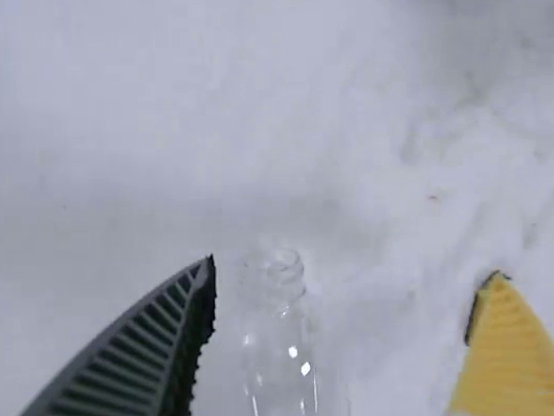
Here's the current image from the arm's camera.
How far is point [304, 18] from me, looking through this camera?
14 cm
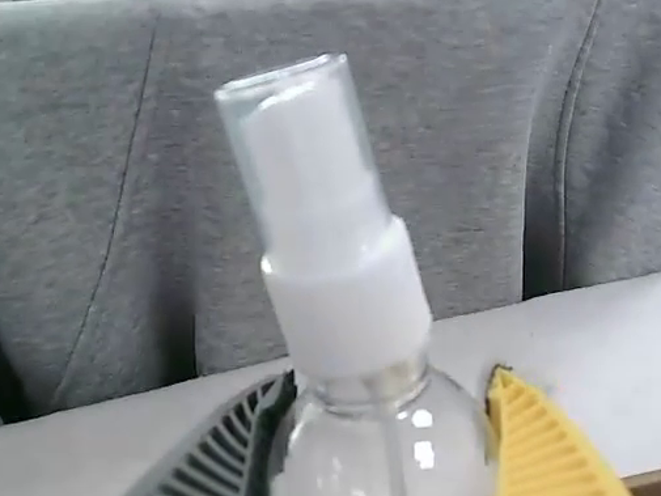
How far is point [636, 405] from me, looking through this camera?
30 cm
